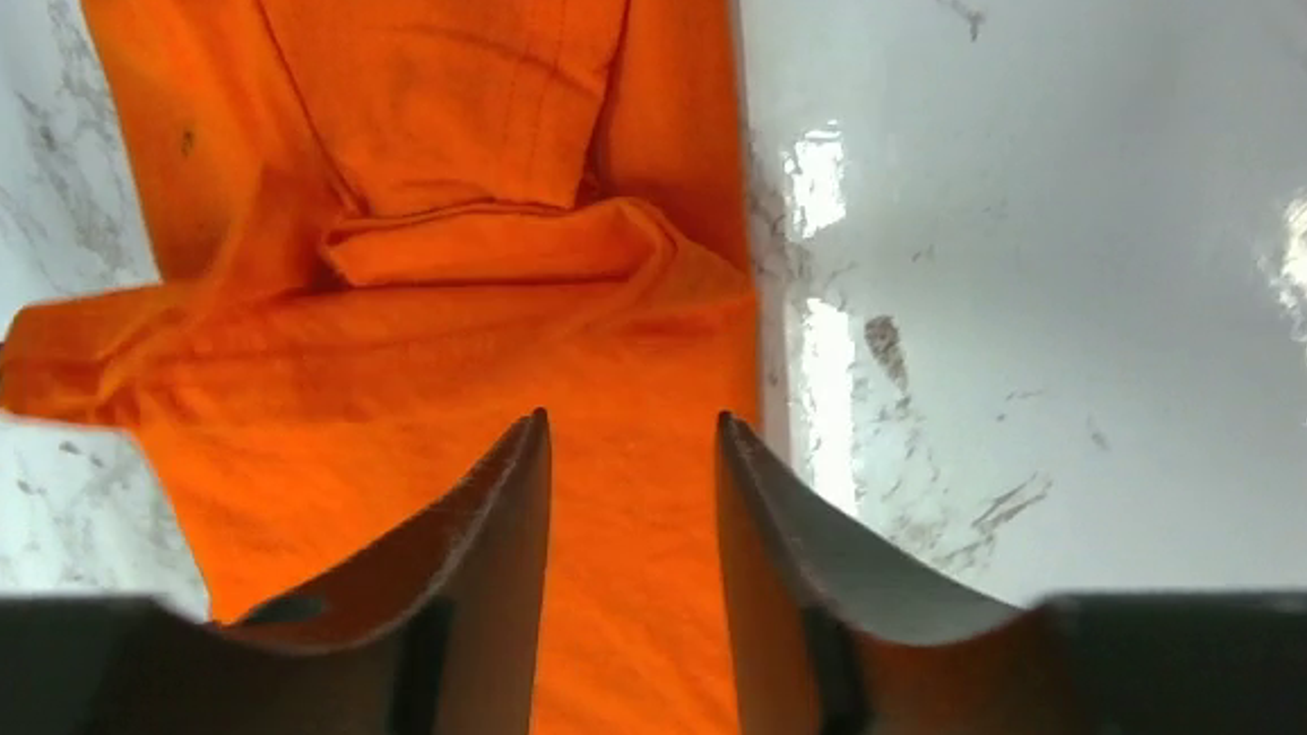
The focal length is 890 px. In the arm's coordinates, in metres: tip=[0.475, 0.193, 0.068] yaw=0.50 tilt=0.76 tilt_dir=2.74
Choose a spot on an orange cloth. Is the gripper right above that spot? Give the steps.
Orange cloth: at (408, 10)
Spot straight below the gripper: (742, 360)
Error right in the image: about -0.075 m
Error up in the image: about 0.072 m
Image right, in the arm's axes = (cos(yaw), sin(yaw)) = (cos(0.50), sin(0.50)) = (0.878, 0.479)
Image up, in the arm's axes = (-sin(yaw), cos(yaw)) = (-0.479, 0.878)
Move = error right * image right + error up * image up = -0.075 * (0.878, 0.479) + 0.072 * (-0.479, 0.878) = (-0.100, 0.027) m
Target = tip + move = (0.475, 0.193) + (-0.100, 0.027) = (0.375, 0.220) m
Length of the move = sqrt((-0.100)^2 + 0.027^2) = 0.104 m
Lined up (within 0.02 m)? 0.104 >= 0.02, so no
